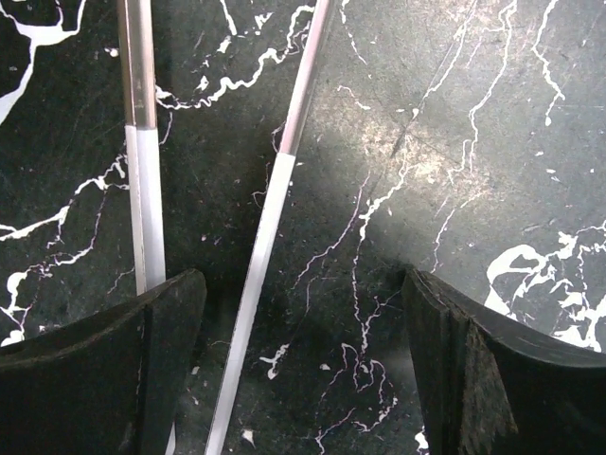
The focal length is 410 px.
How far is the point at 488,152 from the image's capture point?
0.14 m

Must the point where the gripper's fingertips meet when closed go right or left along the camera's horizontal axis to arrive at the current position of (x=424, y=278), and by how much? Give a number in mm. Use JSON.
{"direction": "right", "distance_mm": 39}

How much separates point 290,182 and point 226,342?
0.07 meters

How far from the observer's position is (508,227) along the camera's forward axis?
0.482ft

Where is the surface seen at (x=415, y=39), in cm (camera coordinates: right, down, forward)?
(3.9, -6.4, 13.9)

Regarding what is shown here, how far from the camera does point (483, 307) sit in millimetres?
101

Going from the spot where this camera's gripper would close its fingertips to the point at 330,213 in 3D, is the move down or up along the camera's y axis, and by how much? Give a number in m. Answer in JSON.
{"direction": "up", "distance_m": 0.024}

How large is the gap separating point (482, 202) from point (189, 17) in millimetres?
121

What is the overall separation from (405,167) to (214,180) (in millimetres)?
69

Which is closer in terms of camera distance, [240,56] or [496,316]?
[496,316]

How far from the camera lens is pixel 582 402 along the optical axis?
0.05 metres

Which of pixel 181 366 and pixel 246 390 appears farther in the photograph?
pixel 246 390

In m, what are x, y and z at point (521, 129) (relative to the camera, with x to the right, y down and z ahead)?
(0.078, -0.035, 0.142)

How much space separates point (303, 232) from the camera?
0.15m

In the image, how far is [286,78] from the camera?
14.3 cm

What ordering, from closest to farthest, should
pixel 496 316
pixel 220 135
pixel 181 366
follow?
pixel 496 316
pixel 181 366
pixel 220 135

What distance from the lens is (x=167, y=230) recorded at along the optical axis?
15.3cm

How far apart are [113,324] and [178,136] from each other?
0.250ft

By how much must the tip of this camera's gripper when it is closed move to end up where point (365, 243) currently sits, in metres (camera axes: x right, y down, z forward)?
(0.023, -0.013, 0.001)

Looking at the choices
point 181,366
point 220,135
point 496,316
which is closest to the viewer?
point 496,316

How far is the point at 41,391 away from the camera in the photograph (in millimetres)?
63

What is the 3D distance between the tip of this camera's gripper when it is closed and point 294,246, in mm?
12

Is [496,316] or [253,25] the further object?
[253,25]

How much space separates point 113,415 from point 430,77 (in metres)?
0.14

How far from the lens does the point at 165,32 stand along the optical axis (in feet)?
0.47

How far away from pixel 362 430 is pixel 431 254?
0.251 feet

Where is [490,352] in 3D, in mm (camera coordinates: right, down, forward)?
(35, 23, 74)
